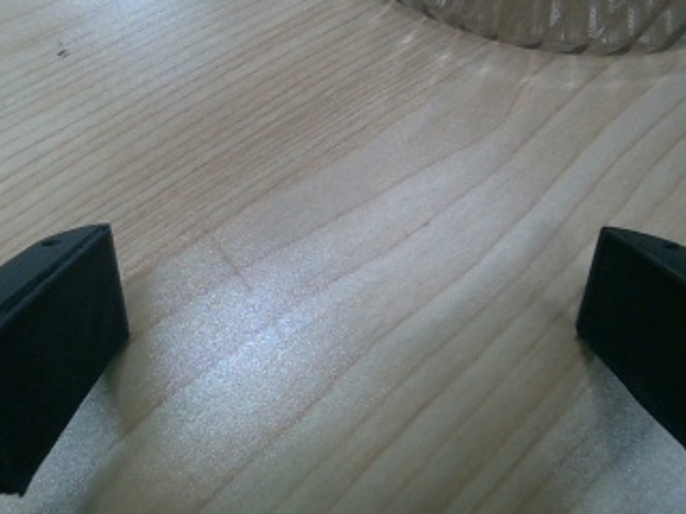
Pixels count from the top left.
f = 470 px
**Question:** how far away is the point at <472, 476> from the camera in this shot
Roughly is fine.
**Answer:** 9 centimeters

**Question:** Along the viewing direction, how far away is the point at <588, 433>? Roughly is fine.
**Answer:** 9 centimeters

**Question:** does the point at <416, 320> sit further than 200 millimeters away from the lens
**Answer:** no

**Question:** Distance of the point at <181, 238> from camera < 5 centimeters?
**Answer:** no

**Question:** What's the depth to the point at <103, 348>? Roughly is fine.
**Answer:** 8 centimeters

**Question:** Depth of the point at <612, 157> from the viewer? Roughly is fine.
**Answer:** 12 centimeters

